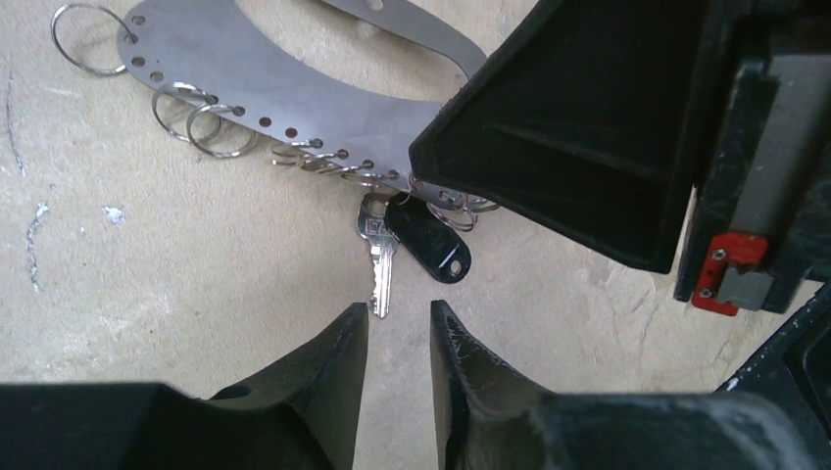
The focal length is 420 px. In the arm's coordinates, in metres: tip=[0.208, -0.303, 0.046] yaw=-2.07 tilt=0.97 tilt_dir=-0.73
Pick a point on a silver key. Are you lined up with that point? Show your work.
Silver key: pixel (373, 232)
Going straight down, the gripper lands at: (377, 304)
Gap right in the image ≈ -0.003 m
Gap up in the image ≈ 0.030 m
Image right, in the arm's axes = (cos(yaw), sin(yaw)) = (cos(-2.07), sin(-2.07)) = (-0.479, -0.878)
Image up, in the arm's axes = (-sin(yaw), cos(yaw)) = (0.878, -0.479)
Move = gap right × image right + gap up × image up = -0.003 × (-0.479, -0.878) + 0.030 × (0.878, -0.479) = (0.028, -0.012) m
New position = tip + move = (0.208, -0.303) + (0.028, -0.012) = (0.236, -0.315) m
Length of the move = √(0.028² + (-0.012)²) = 0.030 m
Lined up (within 0.02 m)? 0.030 ≥ 0.02, so no
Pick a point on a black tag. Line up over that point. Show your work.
Black tag: pixel (431, 240)
Going straight down, the gripper lands at: (377, 304)
Gap right in the image ≈ 0.022 m
Gap up in the image ≈ 0.028 m
Image right, in the arm's axes = (cos(yaw), sin(yaw)) = (cos(-2.07), sin(-2.07)) = (-0.479, -0.878)
Image up, in the arm's axes = (-sin(yaw), cos(yaw)) = (0.878, -0.479)
Move = gap right × image right + gap up × image up = 0.022 × (-0.479, -0.878) + 0.028 × (0.878, -0.479) = (0.014, -0.033) m
New position = tip + move = (0.208, -0.303) + (0.014, -0.033) = (0.222, -0.336) m
Length of the move = √(0.014² + (-0.033)²) = 0.036 m
Lined up already (within 0.02 m)? 0.036 ≥ 0.02, so no
